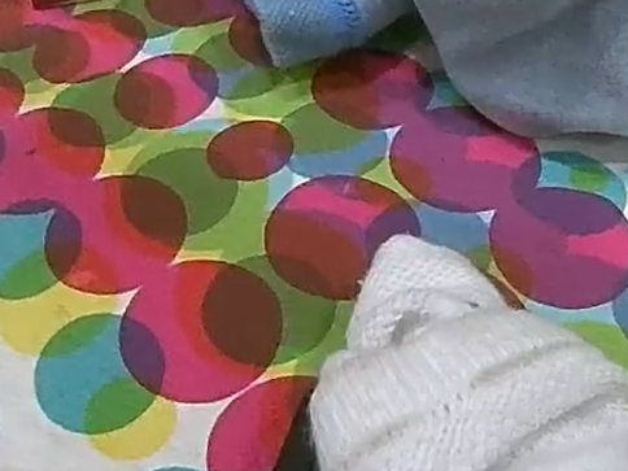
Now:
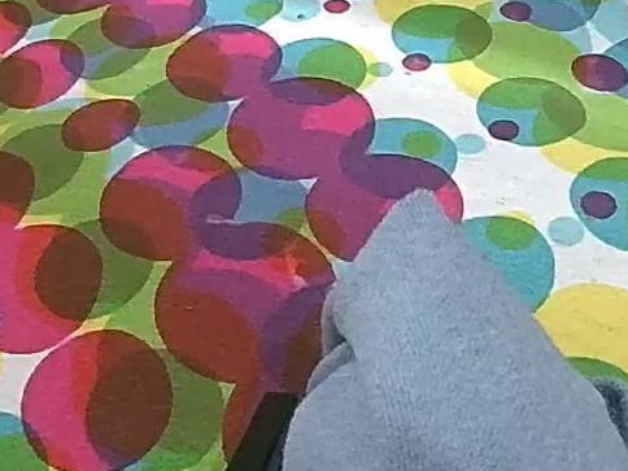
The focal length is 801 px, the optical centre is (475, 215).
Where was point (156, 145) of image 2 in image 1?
[316, 175]
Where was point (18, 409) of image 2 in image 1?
[204, 464]
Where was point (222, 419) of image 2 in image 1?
hidden
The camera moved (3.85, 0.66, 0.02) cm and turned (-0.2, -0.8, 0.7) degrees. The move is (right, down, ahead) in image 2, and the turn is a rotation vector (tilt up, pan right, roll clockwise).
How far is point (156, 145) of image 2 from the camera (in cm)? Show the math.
Match in image 1: (316, 175)
Lens distortion: too large to triangulate
Depth by eye ~ 16.3 cm
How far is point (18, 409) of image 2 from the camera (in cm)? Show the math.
Match in image 1: (204, 464)
Lens distortion: too large to triangulate
Depth by eye ~ 12.2 cm
